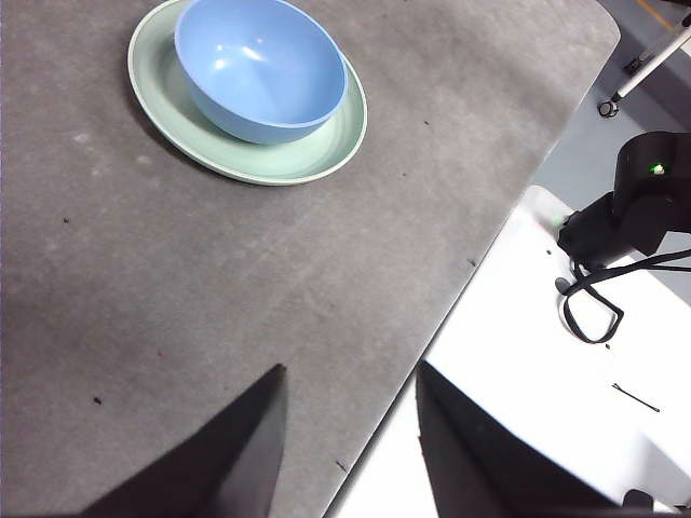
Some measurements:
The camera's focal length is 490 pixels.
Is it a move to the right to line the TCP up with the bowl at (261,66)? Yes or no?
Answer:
No.
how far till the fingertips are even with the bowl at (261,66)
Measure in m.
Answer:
About 0.371 m.
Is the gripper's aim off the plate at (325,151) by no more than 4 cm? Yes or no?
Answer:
Yes.
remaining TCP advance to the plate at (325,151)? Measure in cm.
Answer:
About 33.9 cm.
